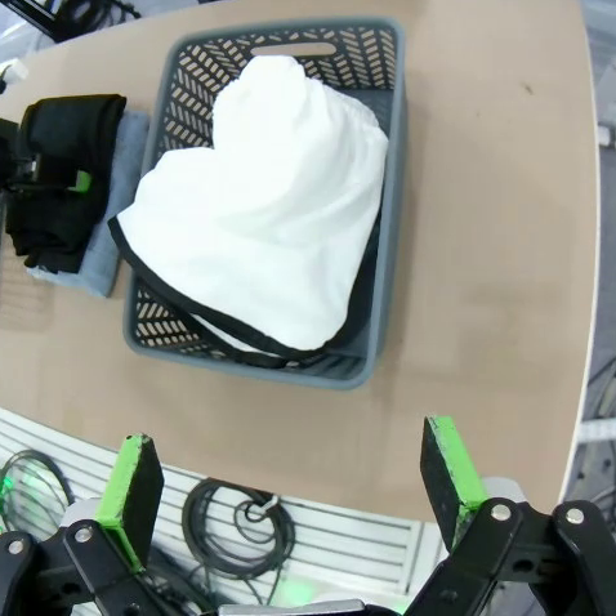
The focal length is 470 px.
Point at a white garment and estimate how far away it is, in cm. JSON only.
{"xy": [253, 226], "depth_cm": 33.2}
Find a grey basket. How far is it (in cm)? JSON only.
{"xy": [361, 68], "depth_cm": 41.1}
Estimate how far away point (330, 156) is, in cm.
34.4
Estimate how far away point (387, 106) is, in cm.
44.8
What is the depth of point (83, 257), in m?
0.51
